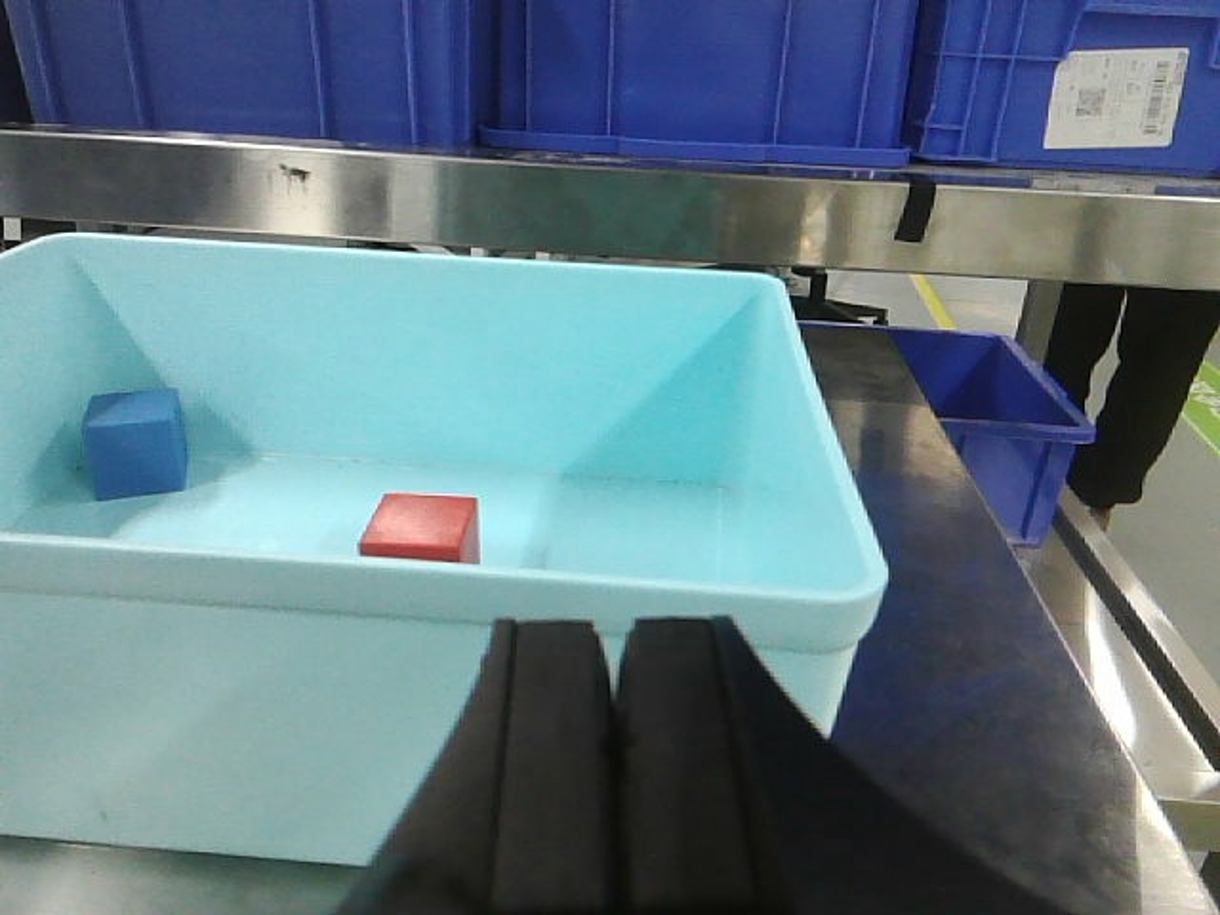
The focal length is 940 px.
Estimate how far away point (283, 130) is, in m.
0.682
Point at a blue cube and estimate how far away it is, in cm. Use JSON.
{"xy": [134, 445], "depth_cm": 39.2}
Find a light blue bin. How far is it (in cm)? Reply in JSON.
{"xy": [820, 574], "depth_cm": 24.1}
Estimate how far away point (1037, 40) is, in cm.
73.2
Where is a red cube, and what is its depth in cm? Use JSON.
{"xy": [422, 528], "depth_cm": 30.4}
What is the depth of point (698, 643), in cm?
10.3
